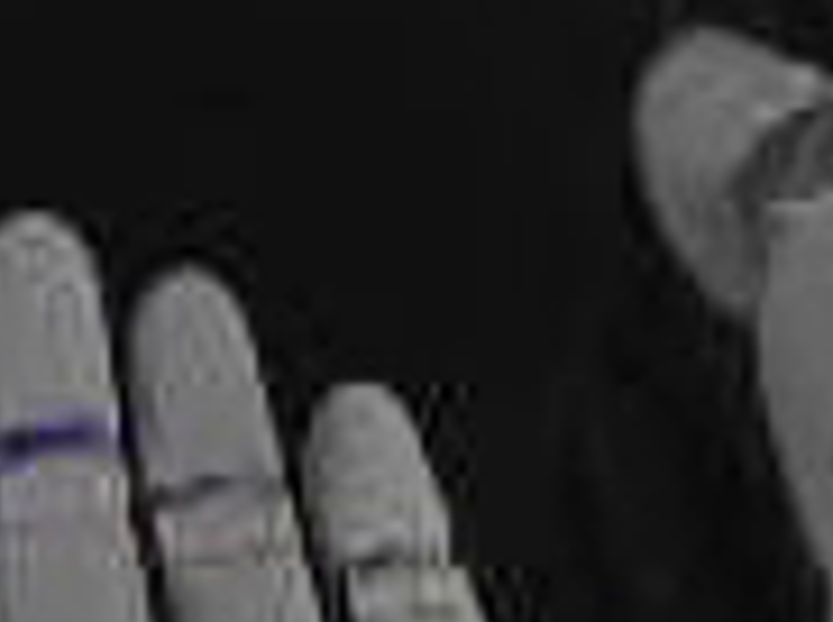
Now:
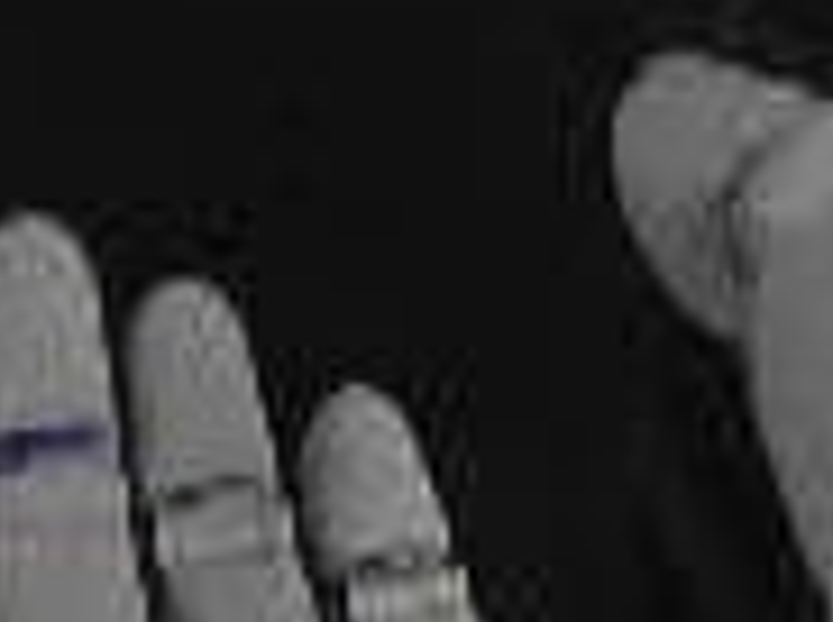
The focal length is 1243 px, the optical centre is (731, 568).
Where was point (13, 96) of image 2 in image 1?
out of view
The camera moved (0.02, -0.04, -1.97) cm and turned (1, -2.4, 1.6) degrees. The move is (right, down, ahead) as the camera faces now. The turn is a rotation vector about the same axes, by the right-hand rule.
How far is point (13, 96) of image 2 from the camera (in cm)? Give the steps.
Match in image 1: out of view, so can't triangulate
Estimated depth ≈ 46.0 cm
